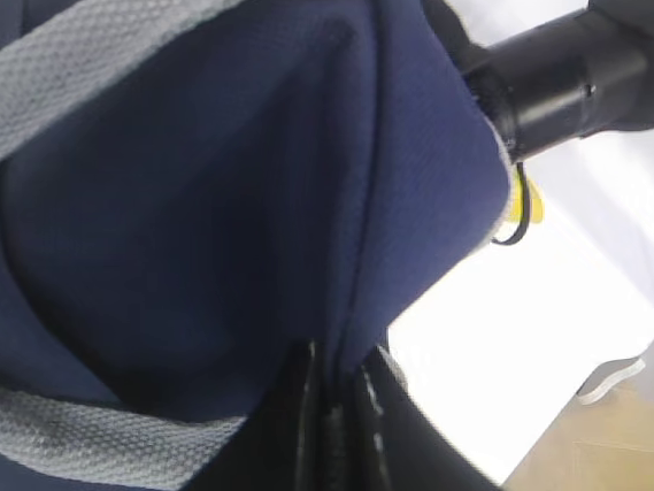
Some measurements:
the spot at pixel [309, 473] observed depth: 7.2 cm.
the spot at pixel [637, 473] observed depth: 149.2 cm.
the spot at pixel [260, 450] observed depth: 7.8 cm.
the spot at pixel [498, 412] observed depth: 40.0 cm.
